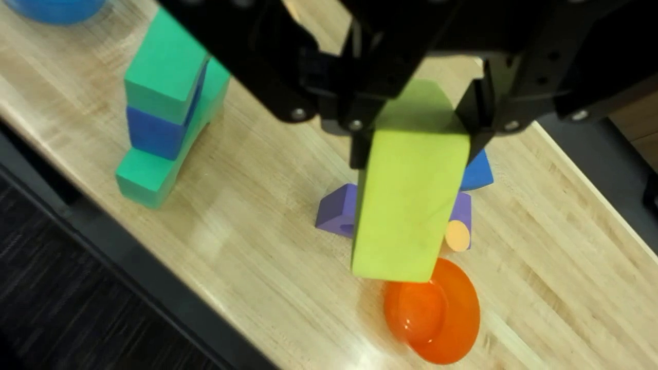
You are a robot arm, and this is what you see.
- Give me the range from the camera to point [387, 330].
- 374mm
